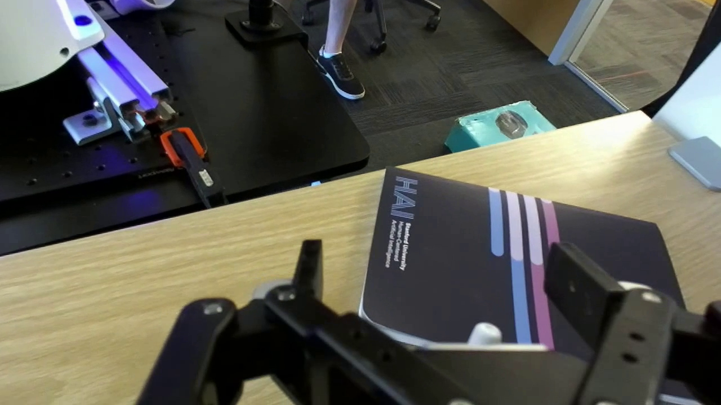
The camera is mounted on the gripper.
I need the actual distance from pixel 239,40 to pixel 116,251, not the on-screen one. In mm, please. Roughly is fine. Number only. 355
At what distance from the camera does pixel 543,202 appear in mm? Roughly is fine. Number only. 317
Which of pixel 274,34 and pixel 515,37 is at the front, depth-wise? pixel 274,34
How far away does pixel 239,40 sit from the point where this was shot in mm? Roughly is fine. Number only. 522
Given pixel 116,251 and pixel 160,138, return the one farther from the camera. pixel 160,138
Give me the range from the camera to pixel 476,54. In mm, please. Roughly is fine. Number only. 2063
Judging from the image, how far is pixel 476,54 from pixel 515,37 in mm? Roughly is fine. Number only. 335
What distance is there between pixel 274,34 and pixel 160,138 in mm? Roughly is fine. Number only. 231
